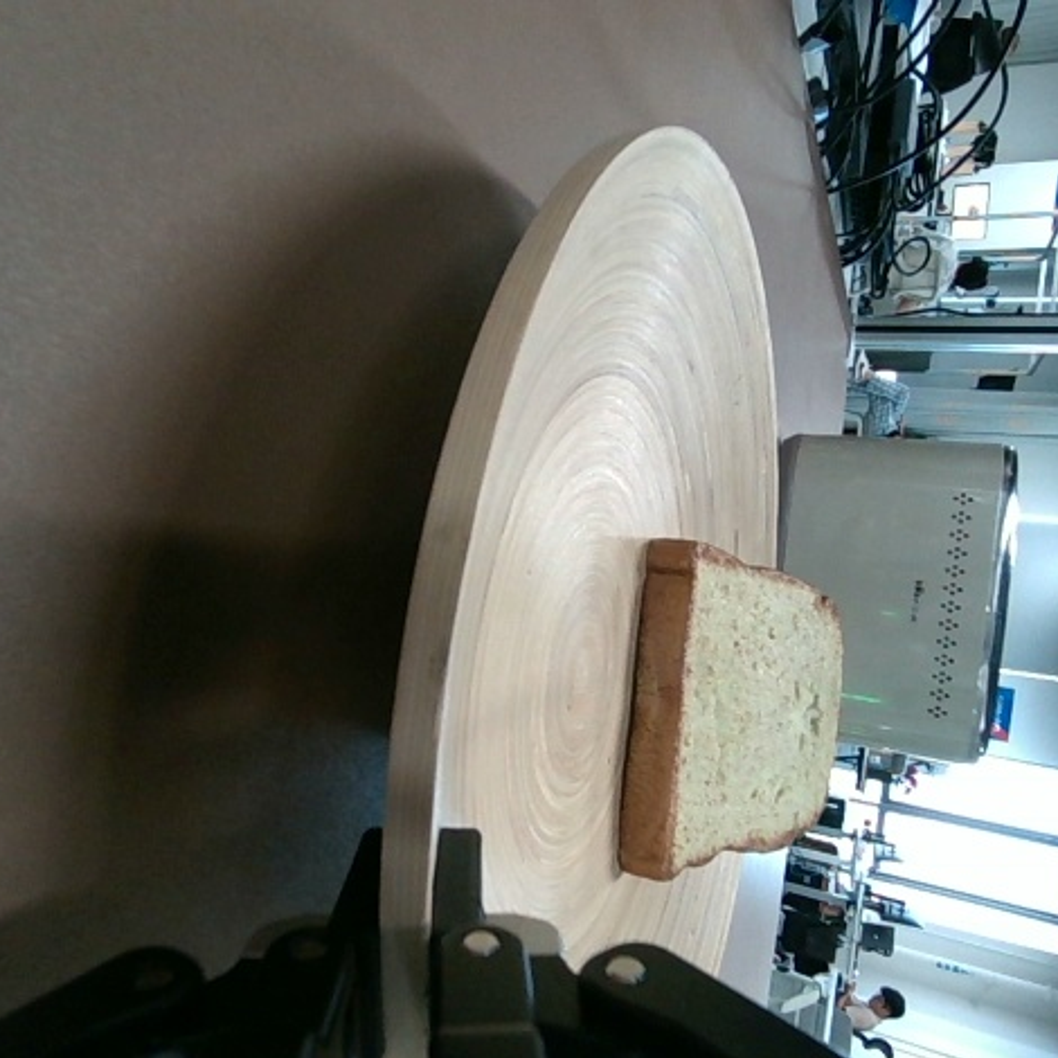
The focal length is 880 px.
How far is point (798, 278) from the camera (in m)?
0.76
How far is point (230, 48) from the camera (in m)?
0.15
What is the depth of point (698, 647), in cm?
30.4
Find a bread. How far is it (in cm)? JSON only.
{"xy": [741, 642], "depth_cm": 32.5}
